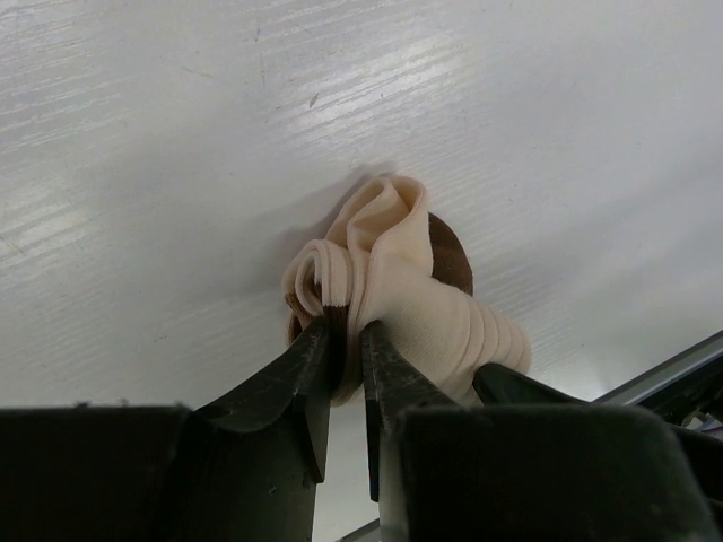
[request] What is the distance that the fingertips are from the cream-and-brown fabric sock @ column 390, row 264? Round it.
[reply] 3 centimetres
